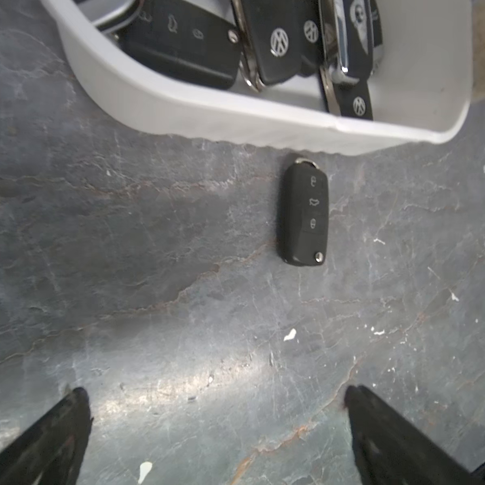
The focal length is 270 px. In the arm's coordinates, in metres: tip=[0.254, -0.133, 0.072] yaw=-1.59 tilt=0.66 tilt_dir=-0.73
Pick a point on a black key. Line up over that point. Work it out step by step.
Black key: at (302, 224)
Where the gripper would land: (164, 341)
Gap right in the image ≈ 0.086 m
Gap up in the image ≈ 0.064 m
Image right, in the arm's axes = (cos(yaw), sin(yaw)) = (cos(-1.59), sin(-1.59)) = (-0.019, -1.000)
Image up, in the arm's axes = (-sin(yaw), cos(yaw)) = (1.000, -0.019)
Move = gap right · image right + gap up · image up = 0.086 · (-0.019, -1.000) + 0.064 · (1.000, -0.019) = (0.062, -0.087) m
New position = tip + move = (0.254, -0.133) + (0.062, -0.087) = (0.316, -0.220) m
Distance to move = √(0.062² + (-0.087)²) = 0.107 m
Already lined up (within 0.02 m)? 0.107 ≥ 0.02, so no
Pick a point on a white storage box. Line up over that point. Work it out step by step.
White storage box: at (421, 79)
Where the gripper would land: (164, 341)
Gap right in the image ≈ 0.177 m
Gap up in the image ≈ 0.164 m
Image right, in the arm's axes = (cos(yaw), sin(yaw)) = (cos(-1.59), sin(-1.59)) = (-0.019, -1.000)
Image up, in the arm's axes = (-sin(yaw), cos(yaw)) = (1.000, -0.019)
Move = gap right · image right + gap up · image up = 0.177 · (-0.019, -1.000) + 0.164 · (1.000, -0.019) = (0.161, -0.180) m
New position = tip + move = (0.254, -0.133) + (0.161, -0.180) = (0.415, -0.313) m
Distance to move = √(0.161² + (-0.180)²) = 0.241 m
Already lined up (within 0.02 m)? 0.241 ≥ 0.02, so no
